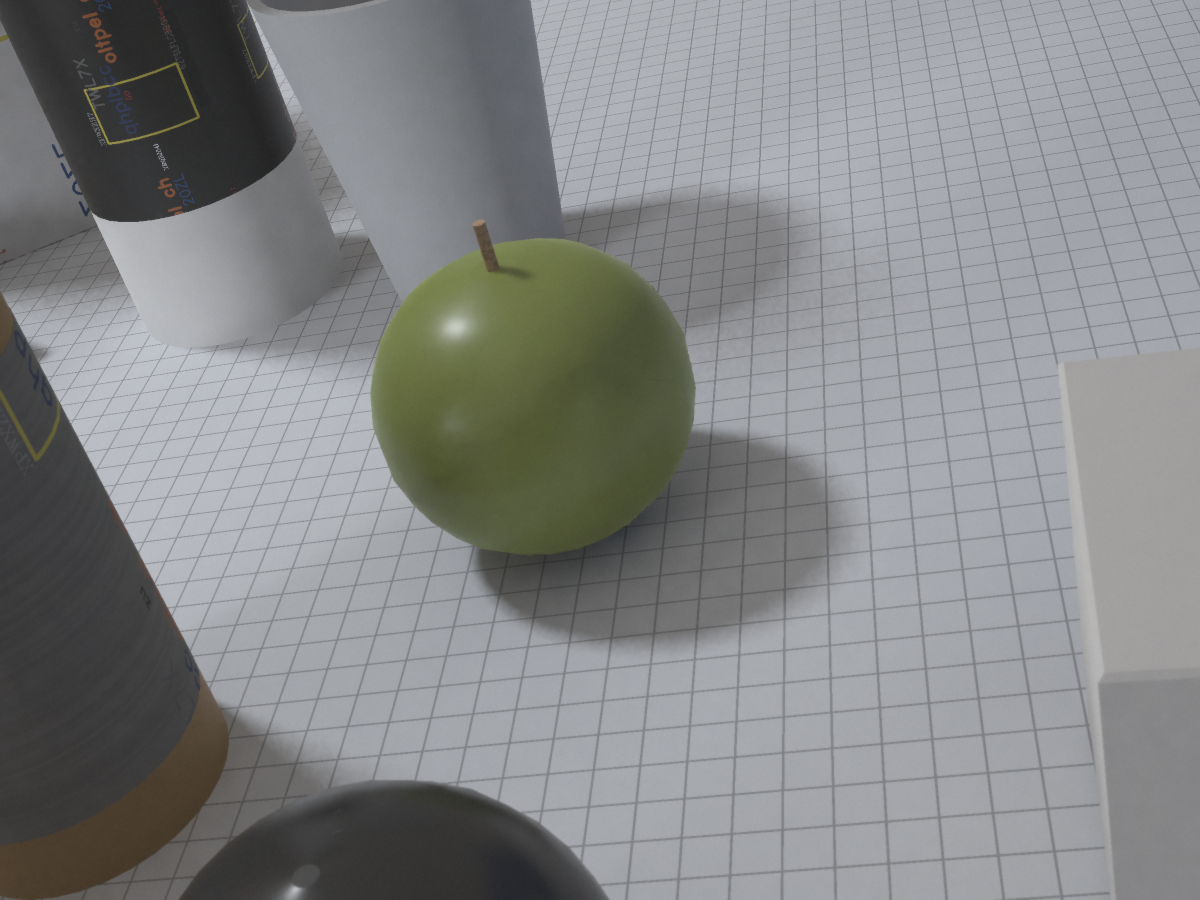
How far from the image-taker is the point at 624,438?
29.9cm

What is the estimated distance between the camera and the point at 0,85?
0.497 m

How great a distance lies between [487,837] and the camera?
194mm

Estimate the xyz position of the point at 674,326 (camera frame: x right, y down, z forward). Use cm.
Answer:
(1.5, -2.4, 31.5)

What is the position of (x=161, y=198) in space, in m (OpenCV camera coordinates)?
(-0.114, -0.065, 0.415)

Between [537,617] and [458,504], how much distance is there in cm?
2.9

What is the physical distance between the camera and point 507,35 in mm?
386

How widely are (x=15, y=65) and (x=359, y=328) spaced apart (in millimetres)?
160

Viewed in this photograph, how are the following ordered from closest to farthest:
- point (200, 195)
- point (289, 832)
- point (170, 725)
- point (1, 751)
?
point (289, 832), point (1, 751), point (170, 725), point (200, 195)

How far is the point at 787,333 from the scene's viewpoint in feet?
1.237

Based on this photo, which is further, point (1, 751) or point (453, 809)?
point (1, 751)

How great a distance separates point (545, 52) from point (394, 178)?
0.182 meters

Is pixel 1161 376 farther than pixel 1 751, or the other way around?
pixel 1 751

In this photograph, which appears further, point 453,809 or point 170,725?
point 170,725

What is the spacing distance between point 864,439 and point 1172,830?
15.7 cm

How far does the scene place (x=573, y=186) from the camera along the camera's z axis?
46.8cm

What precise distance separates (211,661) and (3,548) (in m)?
0.084

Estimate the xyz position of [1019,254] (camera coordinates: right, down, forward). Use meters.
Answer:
(0.100, -0.047, 0.381)

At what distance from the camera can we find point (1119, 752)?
182 mm

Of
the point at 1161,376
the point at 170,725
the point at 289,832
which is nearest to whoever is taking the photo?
the point at 289,832

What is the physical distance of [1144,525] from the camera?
0.633 feet

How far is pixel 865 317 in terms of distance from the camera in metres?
0.375

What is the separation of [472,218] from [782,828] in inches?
7.80
